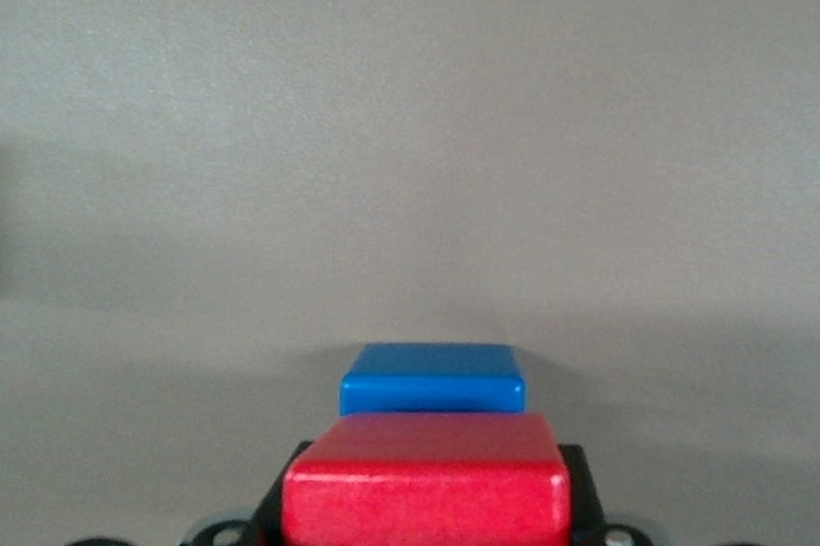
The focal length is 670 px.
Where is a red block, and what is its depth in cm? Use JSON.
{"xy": [425, 513], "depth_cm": 11.7}
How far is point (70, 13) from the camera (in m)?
0.218
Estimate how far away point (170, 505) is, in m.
0.227
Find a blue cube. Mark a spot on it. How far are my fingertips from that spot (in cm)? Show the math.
Where the fingertips would meet: pixel (445, 482), depth ≈ 16.4 cm
Blue cube: pixel (430, 380), depth ≈ 18.2 cm
Ahead = object depth - fingertip depth = 18.2 - 16.4 = 1.8 cm
Right of the fingertips ≈ -0.5 cm
Down from the fingertips ≈ -2.1 cm
Straight-line distance = √(ahead² + right² + down²) = √(1.8² + (-0.5)² + (-2.1)²) = 2.8 cm
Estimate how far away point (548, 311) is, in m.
0.228
